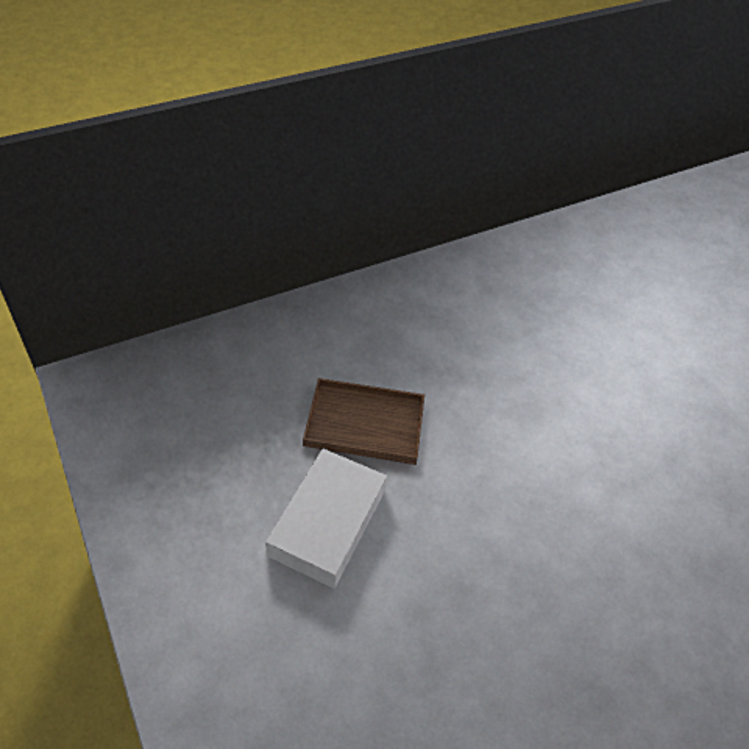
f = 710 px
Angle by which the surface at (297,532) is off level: 0°
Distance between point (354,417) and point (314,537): 21.6 cm
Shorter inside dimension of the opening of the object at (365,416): 10.6 cm
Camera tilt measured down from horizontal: 48°
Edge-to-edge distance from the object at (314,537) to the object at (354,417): 2.3 cm
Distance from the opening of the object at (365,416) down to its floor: 1.2 cm
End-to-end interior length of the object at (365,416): 14.9 cm
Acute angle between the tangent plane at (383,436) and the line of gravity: 90°
